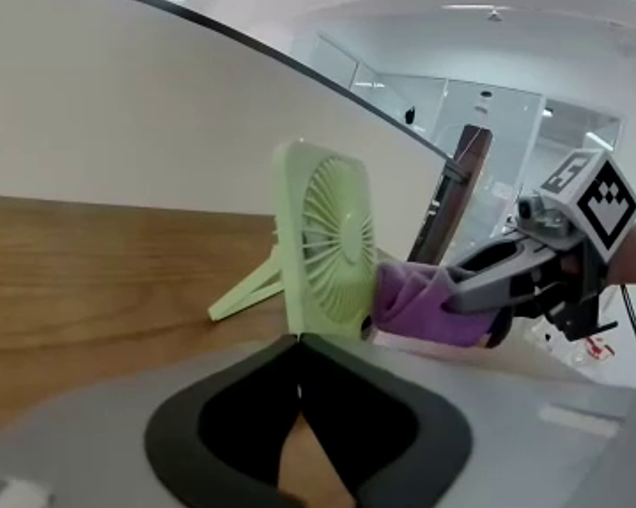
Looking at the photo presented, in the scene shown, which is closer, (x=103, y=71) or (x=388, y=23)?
(x=103, y=71)

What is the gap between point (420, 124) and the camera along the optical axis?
134.93 inches

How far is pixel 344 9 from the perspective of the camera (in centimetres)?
191.7

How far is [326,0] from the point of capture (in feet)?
6.24

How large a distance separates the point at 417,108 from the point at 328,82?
379.6 cm

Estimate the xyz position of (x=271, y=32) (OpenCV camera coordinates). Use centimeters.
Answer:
(-59.3, -293.0, 276.6)

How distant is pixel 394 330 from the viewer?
0.23m

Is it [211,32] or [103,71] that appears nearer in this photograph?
[103,71]

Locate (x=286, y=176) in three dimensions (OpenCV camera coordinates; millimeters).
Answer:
(-17, -40, 133)

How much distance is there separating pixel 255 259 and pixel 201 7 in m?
5.71

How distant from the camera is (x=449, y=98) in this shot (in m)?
3.09

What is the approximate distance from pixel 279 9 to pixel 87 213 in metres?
3.60

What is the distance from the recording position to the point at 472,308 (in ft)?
0.70

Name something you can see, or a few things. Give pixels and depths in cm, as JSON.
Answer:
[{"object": "cloth", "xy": [422, 305], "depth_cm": 22.1}, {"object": "fan", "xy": [328, 241], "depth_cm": 16.4}]

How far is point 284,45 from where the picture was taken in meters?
2.73

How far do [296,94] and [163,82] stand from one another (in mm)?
209

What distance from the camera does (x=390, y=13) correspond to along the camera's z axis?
179.5 cm

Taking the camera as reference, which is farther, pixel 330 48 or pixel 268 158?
pixel 330 48
